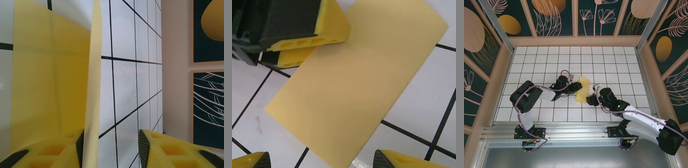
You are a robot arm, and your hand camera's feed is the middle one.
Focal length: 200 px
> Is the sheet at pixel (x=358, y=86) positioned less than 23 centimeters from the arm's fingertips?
Yes
